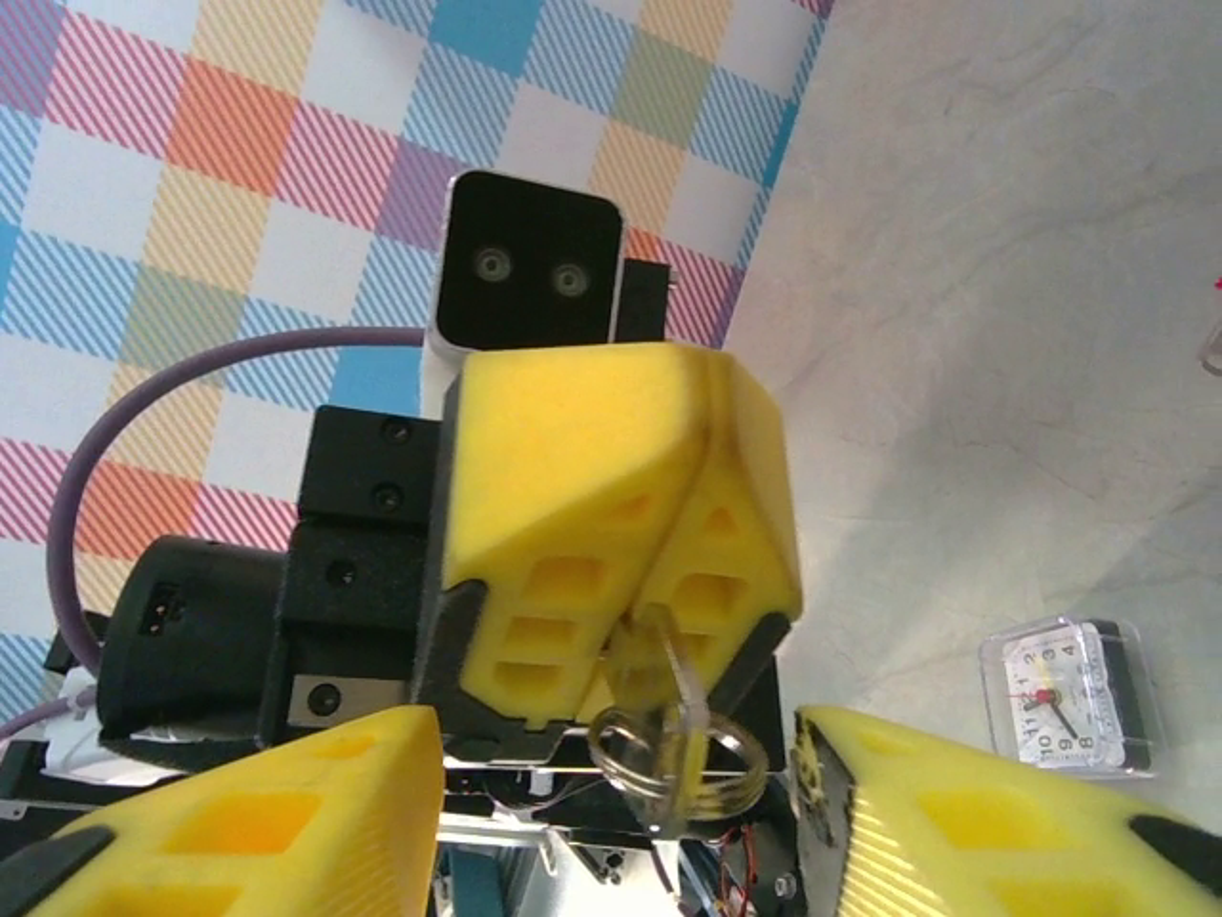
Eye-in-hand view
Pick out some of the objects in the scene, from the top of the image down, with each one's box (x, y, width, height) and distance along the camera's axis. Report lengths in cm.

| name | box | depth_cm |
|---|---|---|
| checkered tablecloth | [0, 0, 831, 634] | 62.7 |
| small square clock | [981, 617, 180, 161] | 29.4 |

